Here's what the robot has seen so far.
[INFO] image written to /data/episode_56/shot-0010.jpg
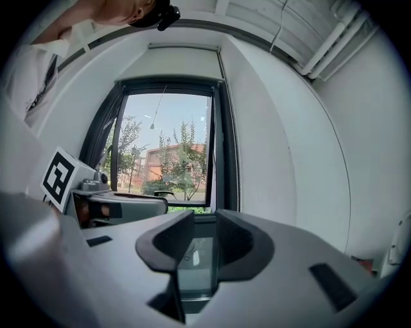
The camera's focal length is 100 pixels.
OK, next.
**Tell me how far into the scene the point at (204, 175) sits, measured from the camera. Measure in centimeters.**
60.9 cm.

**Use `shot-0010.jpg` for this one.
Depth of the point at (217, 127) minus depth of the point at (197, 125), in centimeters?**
-16.5 cm.

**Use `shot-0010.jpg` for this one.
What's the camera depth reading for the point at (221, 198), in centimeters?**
36.8 cm.

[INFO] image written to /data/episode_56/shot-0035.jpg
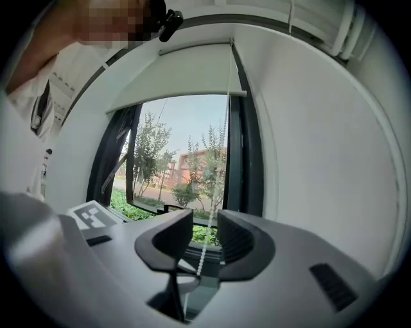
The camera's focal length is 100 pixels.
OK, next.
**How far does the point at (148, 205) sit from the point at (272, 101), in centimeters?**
75.4 cm.

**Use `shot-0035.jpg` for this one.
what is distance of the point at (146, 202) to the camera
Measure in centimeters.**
54.6 cm.

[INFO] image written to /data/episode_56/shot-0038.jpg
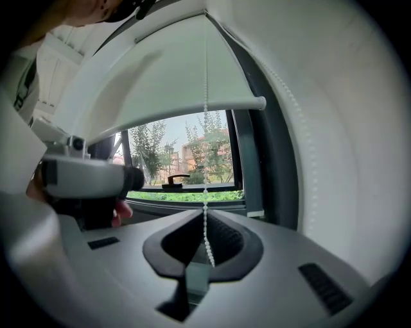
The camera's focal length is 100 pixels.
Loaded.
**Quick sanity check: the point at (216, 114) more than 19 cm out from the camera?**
Yes.

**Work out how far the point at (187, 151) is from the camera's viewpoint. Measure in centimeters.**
45.3 cm.

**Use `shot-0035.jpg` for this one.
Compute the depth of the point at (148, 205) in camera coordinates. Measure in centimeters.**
53.9 cm.

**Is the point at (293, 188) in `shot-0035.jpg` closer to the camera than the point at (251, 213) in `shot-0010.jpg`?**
Yes.

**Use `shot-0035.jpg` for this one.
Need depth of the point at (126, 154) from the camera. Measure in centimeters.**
55.9 cm.

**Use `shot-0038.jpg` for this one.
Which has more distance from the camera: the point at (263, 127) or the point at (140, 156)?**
The point at (140, 156).

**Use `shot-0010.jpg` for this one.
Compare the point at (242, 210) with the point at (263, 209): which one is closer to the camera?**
The point at (263, 209).

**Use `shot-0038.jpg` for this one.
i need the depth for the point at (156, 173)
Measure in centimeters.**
50.9 cm.

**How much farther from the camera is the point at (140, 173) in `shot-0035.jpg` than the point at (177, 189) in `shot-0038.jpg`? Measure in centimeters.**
10.3 cm.

